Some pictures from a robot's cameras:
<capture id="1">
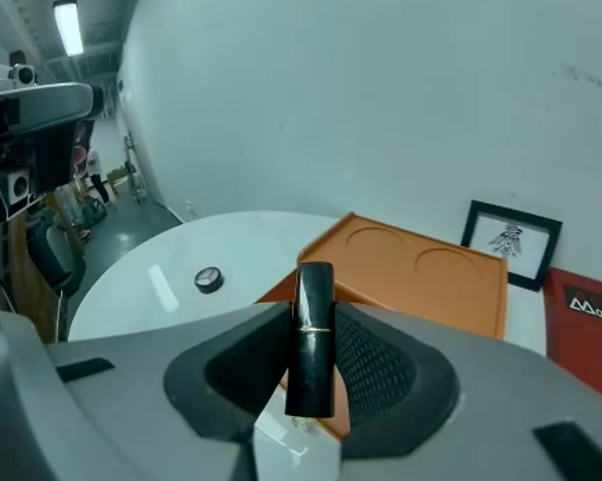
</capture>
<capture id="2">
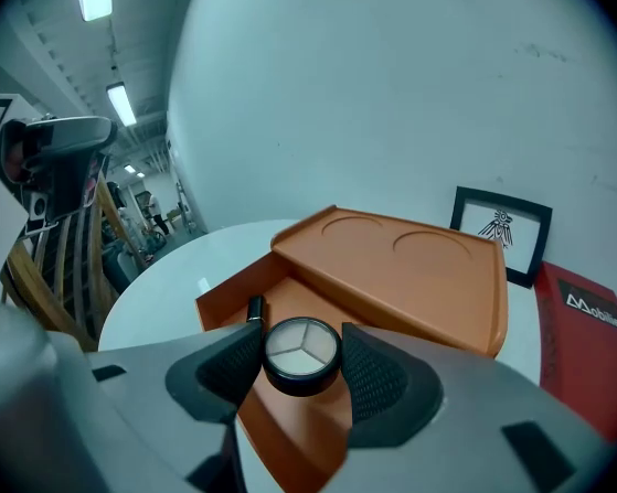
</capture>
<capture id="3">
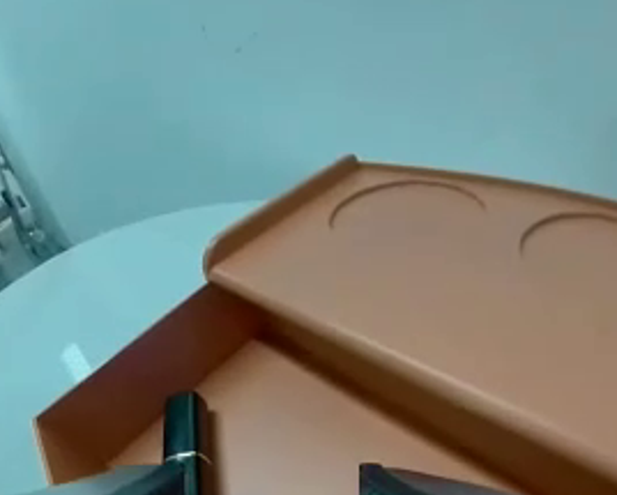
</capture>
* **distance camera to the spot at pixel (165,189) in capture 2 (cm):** 324
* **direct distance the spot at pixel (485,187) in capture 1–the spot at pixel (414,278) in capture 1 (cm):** 20
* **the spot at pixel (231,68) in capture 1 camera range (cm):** 48
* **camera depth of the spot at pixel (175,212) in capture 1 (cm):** 209
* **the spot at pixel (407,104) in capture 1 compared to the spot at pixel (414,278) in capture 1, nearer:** spot at pixel (414,278) in capture 1
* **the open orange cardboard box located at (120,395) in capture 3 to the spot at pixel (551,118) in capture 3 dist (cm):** 33
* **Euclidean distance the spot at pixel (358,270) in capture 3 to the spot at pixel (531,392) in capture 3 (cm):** 8
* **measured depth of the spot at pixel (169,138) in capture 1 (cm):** 119
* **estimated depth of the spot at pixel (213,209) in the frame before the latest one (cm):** 145
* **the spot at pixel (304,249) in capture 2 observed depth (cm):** 20
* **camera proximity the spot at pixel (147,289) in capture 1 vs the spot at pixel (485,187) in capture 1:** spot at pixel (485,187) in capture 1
